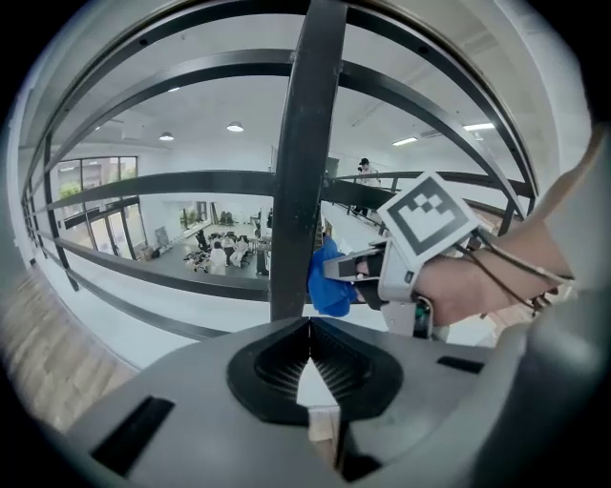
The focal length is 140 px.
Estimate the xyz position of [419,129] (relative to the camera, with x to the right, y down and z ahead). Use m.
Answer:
(3.762, -3.933, 3.307)

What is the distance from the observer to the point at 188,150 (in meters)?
4.543

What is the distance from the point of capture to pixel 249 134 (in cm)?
472.9

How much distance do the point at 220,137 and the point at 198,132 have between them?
3.196ft

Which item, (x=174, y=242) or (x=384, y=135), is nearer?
(x=384, y=135)

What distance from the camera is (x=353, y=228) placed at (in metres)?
2.721

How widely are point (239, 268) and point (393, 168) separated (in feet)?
26.738

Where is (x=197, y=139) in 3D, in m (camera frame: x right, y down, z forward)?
(-4.667, -4.469, 4.340)

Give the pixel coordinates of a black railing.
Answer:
(301,144)

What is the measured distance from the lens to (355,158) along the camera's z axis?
5458 millimetres

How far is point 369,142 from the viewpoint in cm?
506.4

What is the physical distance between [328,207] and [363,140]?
11.643ft

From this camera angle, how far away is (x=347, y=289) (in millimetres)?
205

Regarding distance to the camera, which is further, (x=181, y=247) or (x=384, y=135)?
(x=181, y=247)

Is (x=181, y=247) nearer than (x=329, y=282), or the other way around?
(x=329, y=282)

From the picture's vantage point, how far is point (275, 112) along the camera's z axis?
4153 millimetres

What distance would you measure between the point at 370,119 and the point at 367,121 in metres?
0.258

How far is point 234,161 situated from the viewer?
5.304 meters
